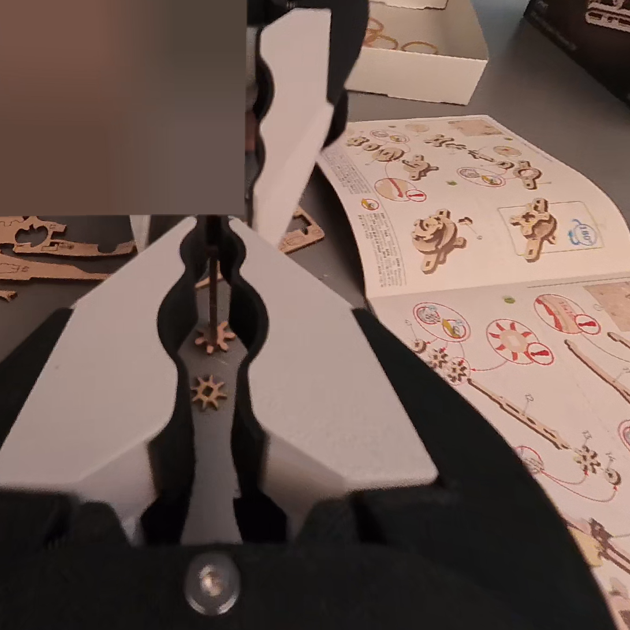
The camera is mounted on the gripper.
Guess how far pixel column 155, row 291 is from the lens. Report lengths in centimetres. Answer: 9.5cm
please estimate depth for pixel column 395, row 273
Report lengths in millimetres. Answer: 235mm
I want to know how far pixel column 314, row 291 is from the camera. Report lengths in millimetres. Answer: 103mm
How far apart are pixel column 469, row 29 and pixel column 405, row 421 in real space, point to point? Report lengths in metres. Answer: 0.400m
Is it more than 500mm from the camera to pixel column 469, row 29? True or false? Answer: false
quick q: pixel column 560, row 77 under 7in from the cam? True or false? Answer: false
